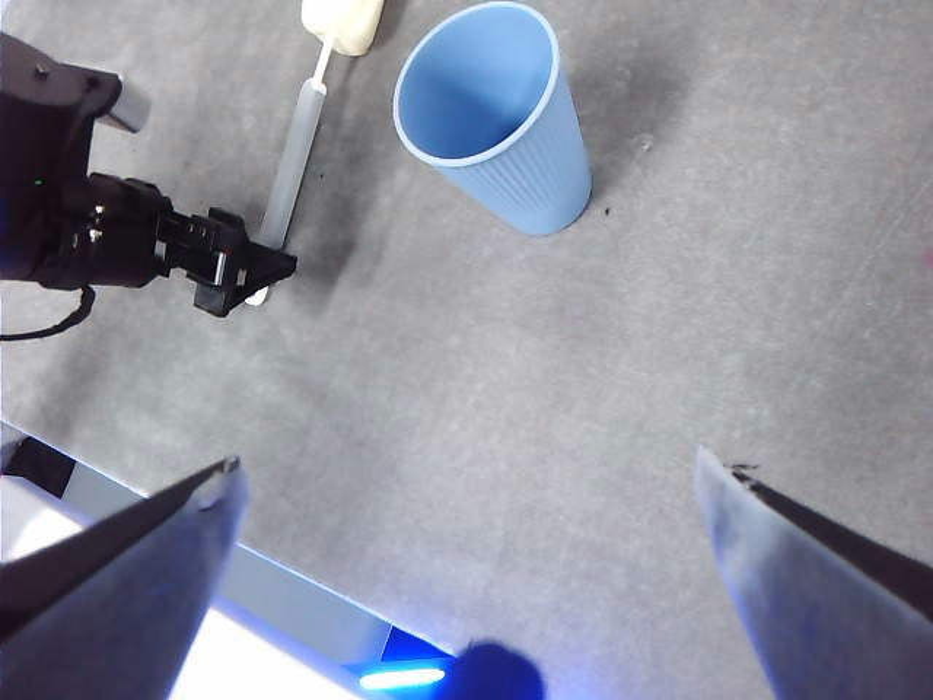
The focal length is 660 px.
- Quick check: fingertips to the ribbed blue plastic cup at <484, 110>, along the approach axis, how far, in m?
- Approximately 0.270 meters.
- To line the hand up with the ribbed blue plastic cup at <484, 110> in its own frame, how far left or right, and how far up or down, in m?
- Right by 0.004 meters, up by 0.063 meters.
